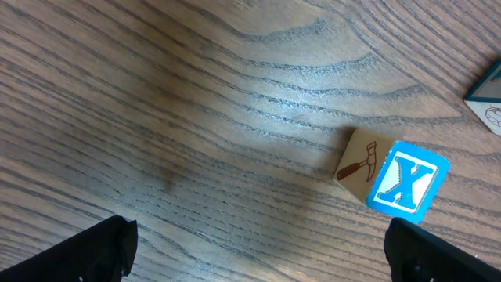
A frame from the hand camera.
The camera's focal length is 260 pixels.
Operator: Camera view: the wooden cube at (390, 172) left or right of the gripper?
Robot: That's right.
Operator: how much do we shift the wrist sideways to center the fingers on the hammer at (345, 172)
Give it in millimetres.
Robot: Estimate: 48 mm to the right.
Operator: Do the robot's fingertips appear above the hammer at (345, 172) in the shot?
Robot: No.
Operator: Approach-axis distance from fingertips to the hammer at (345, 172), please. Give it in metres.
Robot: 0.04 m ahead.
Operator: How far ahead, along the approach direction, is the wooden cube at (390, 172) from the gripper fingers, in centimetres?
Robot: The wooden cube at (390, 172) is 2 cm ahead.
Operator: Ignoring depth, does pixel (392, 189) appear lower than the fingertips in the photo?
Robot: No.
